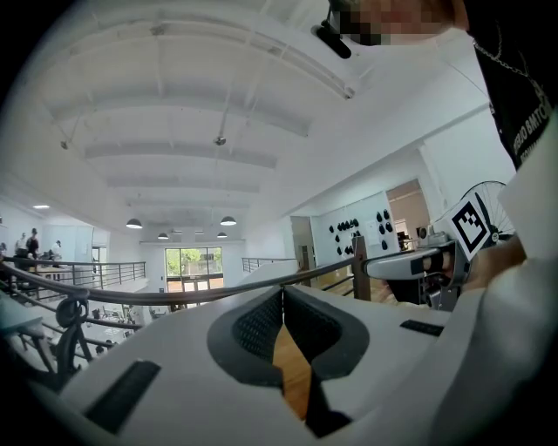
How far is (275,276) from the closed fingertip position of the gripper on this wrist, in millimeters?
2600

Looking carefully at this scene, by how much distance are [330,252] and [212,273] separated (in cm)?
548.5

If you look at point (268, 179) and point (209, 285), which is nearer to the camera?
point (268, 179)

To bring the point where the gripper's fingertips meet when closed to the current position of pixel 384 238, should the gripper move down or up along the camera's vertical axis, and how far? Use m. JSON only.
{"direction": "down", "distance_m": 0.349}

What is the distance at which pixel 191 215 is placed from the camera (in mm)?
5467

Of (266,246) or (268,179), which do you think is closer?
(268,179)

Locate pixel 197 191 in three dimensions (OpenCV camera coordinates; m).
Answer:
(-2.938, -1.106, 4.153)

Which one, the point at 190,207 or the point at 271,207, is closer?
the point at 271,207

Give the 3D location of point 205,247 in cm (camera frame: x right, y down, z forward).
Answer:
(-366.6, 124.3, 586.1)

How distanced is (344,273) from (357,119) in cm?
362.0

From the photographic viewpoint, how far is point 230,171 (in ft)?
12.066

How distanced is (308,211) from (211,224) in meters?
4.552

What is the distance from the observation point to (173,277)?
5199 millimetres

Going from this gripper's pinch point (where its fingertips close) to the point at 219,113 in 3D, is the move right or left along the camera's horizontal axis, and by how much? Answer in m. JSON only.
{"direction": "left", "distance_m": 1.122}

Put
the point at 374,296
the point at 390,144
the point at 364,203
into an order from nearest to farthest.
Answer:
the point at 390,144 < the point at 374,296 < the point at 364,203

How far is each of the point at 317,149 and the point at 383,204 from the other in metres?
2.202

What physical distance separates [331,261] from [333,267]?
3291 millimetres

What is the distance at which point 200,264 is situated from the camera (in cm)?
563.7

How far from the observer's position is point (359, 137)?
5.062ft

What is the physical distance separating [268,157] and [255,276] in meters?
3.006

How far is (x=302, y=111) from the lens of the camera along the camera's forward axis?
80.39 inches

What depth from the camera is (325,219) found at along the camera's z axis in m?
4.554

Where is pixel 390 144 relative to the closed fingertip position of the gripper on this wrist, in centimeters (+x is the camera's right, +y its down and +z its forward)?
(132.5, -100.9, 108.0)

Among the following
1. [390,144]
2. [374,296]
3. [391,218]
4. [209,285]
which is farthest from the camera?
[209,285]

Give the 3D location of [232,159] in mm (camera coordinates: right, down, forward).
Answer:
(-1241, -1613, 3097)

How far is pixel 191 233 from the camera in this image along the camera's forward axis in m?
5.458

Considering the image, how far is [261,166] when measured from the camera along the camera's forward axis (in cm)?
353.0
